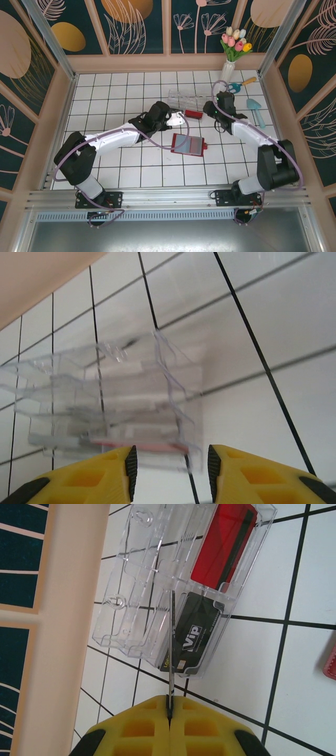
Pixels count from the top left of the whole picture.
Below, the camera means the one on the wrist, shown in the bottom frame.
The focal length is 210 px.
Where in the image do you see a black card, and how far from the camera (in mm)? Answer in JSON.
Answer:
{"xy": [197, 630], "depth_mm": 230}

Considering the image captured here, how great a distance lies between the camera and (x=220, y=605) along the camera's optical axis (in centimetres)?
23.2

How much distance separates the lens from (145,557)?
0.35m

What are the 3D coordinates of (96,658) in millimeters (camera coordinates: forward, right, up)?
(438, -149, -58)

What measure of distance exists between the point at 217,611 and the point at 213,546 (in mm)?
68

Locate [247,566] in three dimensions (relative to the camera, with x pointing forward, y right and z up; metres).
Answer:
(0.222, 0.086, 0.069)

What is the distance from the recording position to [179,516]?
0.30m

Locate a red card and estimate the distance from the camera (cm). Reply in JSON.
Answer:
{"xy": [223, 543], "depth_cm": 20.9}

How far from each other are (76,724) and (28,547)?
390mm

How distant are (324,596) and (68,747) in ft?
1.89

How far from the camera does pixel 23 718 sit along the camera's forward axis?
0.44 m

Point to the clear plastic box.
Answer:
(131, 604)

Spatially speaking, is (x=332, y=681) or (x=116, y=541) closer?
(x=332, y=681)

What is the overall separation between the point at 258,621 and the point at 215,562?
0.07 meters

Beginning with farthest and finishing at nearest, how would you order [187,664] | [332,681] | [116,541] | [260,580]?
[116,541] → [187,664] → [260,580] → [332,681]

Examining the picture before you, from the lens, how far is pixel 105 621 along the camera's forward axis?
0.42m

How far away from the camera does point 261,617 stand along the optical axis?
20.6cm

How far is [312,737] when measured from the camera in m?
0.17

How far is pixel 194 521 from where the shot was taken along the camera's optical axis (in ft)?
0.92

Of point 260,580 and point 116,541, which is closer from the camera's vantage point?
point 260,580
